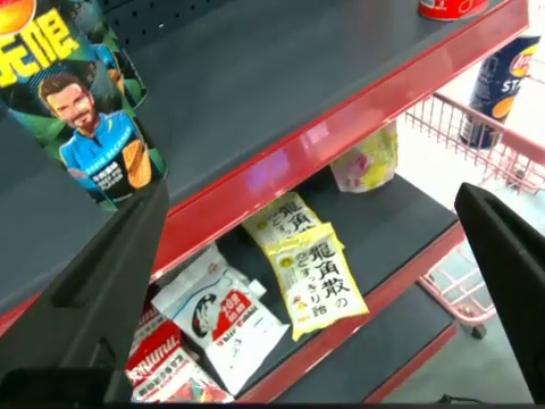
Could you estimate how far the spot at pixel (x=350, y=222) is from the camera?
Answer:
around 0.736 m
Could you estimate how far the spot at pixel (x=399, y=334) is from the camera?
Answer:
around 0.951 m
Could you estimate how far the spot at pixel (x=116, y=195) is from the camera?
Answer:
around 0.284 m
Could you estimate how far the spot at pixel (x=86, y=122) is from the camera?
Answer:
around 0.245 m
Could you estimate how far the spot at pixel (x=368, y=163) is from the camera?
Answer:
around 0.733 m
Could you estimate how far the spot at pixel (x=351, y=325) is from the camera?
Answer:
around 0.626 m
